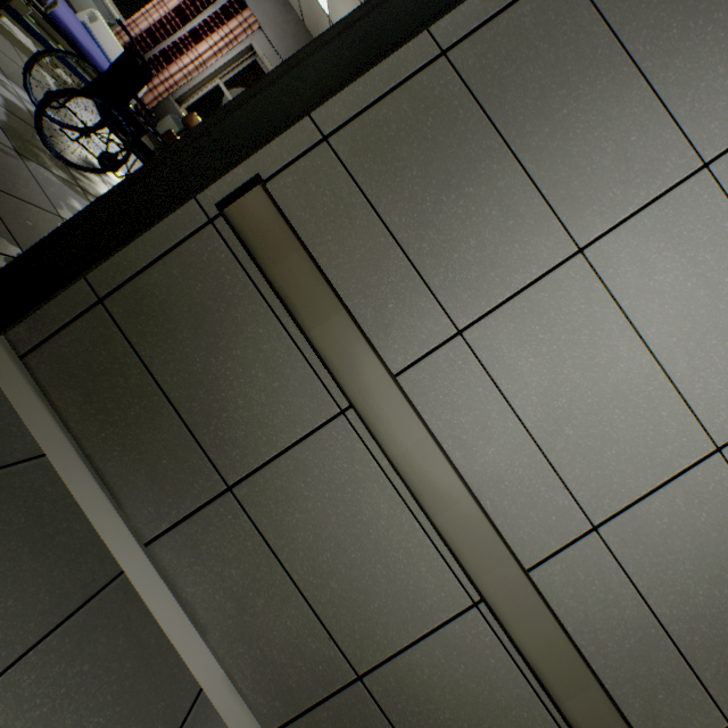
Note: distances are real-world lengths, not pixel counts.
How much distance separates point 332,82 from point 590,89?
87 centimetres

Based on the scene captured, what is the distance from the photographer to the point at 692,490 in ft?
4.04

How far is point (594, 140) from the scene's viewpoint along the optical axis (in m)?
1.22

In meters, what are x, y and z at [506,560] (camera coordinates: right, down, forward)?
(0.48, 0.65, 1.21)

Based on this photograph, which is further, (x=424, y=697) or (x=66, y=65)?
(x=66, y=65)

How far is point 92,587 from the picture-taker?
46.3 inches

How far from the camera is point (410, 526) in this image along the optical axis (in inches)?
50.2

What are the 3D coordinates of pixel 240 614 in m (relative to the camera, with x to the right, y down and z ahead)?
(-0.44, 0.90, 1.31)

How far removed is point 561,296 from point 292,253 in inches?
36.2

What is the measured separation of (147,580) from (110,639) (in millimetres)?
188

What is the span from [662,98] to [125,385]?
208 centimetres

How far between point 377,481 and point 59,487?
111 cm

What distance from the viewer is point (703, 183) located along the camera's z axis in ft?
3.97

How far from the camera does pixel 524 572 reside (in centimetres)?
121

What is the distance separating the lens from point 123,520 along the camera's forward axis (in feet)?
4.26

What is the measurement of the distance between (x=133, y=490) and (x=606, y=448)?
1669mm

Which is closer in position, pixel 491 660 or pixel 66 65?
pixel 491 660

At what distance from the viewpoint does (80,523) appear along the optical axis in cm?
126

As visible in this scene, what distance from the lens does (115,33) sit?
242 inches

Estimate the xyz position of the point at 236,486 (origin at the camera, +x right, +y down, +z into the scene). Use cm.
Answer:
(-46, 44, 130)
